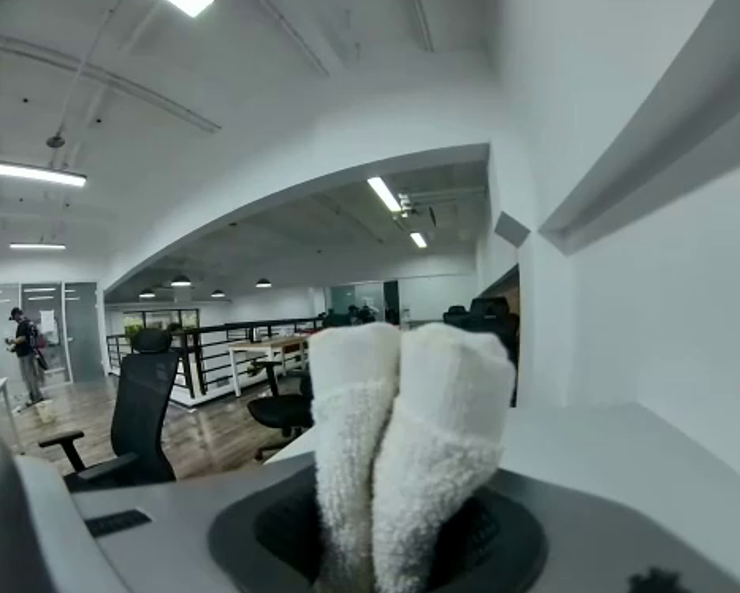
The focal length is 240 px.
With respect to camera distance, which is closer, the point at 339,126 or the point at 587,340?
the point at 587,340

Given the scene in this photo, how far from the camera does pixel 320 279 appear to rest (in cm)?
566.2

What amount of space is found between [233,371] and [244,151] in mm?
2725

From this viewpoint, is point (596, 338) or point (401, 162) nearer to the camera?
point (596, 338)

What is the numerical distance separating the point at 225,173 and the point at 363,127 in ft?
5.308

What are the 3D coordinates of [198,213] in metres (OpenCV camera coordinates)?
(-1.985, -1.023, 2.478)

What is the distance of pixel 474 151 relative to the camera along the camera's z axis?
148.7 centimetres

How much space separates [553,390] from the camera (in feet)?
3.404

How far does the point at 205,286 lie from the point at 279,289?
2.301 meters

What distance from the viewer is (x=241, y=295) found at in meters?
5.654

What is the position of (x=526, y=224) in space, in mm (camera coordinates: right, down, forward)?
(869, -432, 1191)

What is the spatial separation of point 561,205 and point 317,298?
4.883m

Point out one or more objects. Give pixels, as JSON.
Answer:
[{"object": "cloth", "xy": [406, 435]}]

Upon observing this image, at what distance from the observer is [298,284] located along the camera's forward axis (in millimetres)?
5612

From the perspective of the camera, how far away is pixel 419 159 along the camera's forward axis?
1631mm

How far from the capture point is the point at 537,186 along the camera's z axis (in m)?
1.064

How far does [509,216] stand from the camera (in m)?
1.245

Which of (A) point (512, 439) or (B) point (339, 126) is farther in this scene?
(B) point (339, 126)
